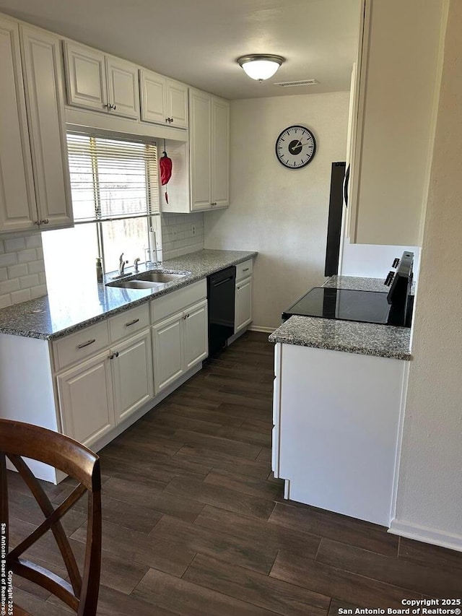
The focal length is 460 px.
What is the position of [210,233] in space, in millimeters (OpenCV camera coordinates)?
(-231, -836, 5125)

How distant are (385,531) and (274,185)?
3474 mm

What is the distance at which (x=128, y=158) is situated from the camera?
376cm

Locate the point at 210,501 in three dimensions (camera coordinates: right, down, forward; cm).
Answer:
(-11, 102, 240)

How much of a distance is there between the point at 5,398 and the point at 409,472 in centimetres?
215

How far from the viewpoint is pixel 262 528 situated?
7.26 ft

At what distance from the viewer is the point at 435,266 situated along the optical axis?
73.3 inches

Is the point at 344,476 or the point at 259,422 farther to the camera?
the point at 259,422

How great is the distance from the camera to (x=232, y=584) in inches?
74.7

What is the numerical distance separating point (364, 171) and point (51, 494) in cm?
228

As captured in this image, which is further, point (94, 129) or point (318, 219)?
point (318, 219)

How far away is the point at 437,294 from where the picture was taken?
1884 millimetres

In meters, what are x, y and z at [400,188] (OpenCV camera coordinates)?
(0.72, -0.51, 1.93)

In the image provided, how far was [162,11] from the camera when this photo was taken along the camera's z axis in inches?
89.5

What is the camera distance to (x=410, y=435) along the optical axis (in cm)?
207

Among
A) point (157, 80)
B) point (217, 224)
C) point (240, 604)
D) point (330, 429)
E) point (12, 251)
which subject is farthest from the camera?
point (217, 224)

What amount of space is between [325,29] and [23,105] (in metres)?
1.70

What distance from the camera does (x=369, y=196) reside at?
199 cm

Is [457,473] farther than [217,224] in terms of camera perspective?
No

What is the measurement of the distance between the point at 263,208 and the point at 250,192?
0.75 feet

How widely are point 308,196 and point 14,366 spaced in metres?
3.25

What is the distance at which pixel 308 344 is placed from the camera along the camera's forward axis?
7.14 feet

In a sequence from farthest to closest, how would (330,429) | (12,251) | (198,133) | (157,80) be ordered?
(198,133) → (157,80) → (12,251) → (330,429)
